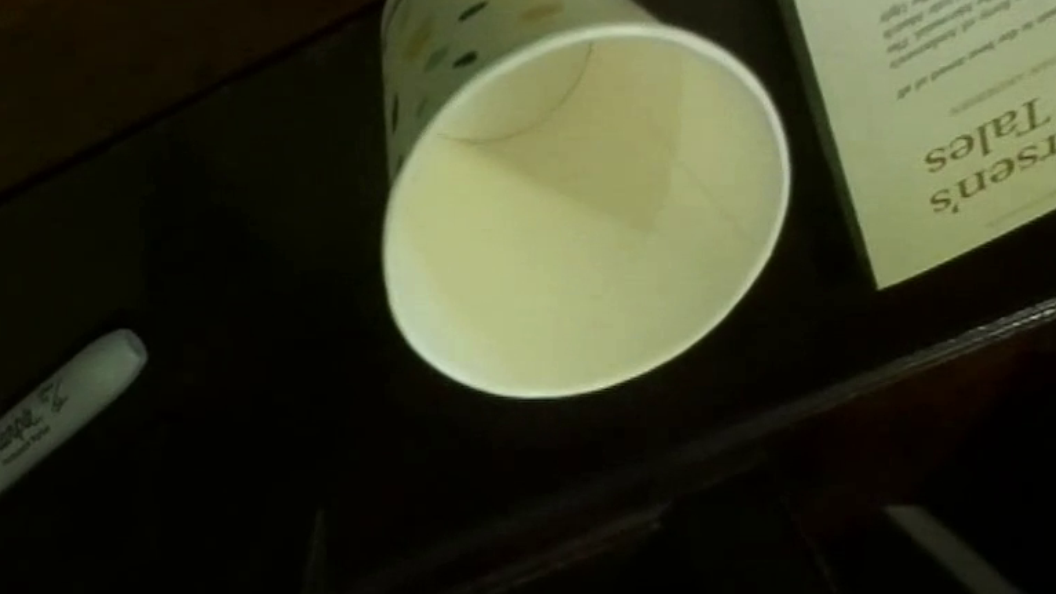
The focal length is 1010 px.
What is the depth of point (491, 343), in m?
0.244
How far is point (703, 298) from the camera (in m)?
0.235
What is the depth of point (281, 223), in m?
0.333
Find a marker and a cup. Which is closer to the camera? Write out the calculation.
Marker: at (94, 376), depth: about 34.3 cm
Cup: at (585, 131), depth: about 28.3 cm
Depths: 28.3 < 34.3
Closer: cup
